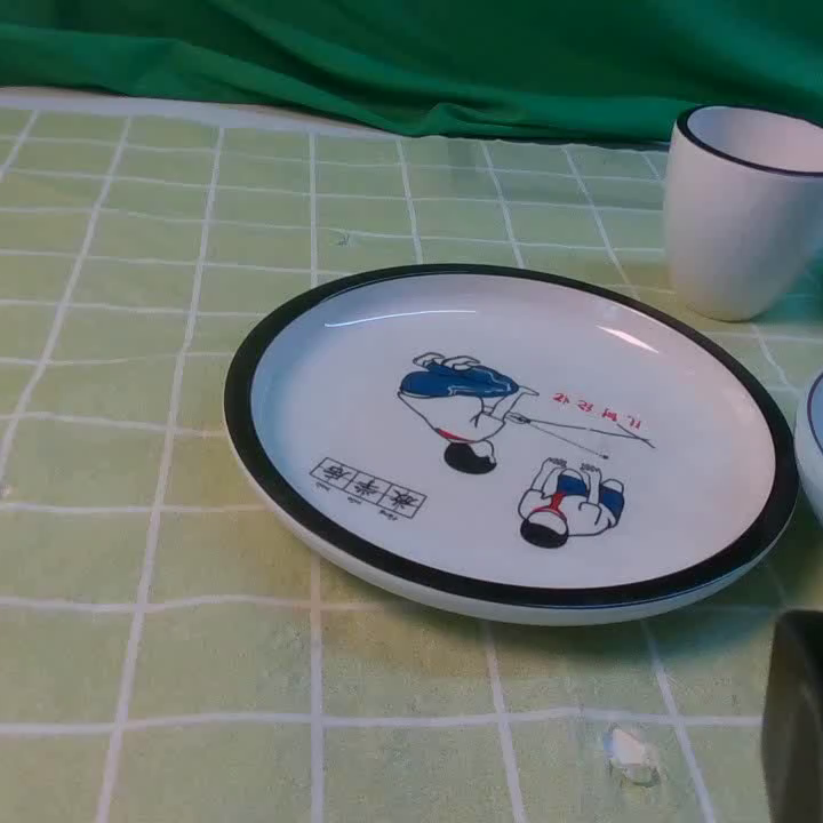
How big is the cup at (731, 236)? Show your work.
Physical size ≈ 9.2 cm
Edges: (700, 313), (781, 114)
Apparent size = √((781 − 700)² + (313 − 114)²) = 215 px
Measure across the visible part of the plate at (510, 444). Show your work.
Physical size ≈ 18.2 cm
Edges: (226, 382), (792, 507)
Apparent size = √((792 − 226)² + (507 − 382)²) = 580 px
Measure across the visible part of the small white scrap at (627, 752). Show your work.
Physical size ≈ 1.6 cm
Edges: (604, 738), (660, 774)
Apparent size = √((660 − 604)² + (774 − 738)²) = 67 px
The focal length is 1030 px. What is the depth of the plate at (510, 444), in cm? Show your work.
Distance = focal length × physical size / apparent size = 1030 × 18.2 / 580 = 32.3 cm
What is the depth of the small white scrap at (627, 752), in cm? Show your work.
Distance = focal length × physical size / apparent size = 1030 × 1.6 / 67 = 24.6 cm
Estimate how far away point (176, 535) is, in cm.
30.3
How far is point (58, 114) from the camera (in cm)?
54.2
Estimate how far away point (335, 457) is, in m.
0.331
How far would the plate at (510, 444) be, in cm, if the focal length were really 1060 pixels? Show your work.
Distance = focal length × physical size / apparent size = 1060 × 18.2 / 580 = 33.3 cm
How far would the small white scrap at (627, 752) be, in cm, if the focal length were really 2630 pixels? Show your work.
Distance = focal length × physical size / apparent size = 2630 × 1.6 / 67 = 62.8 cm
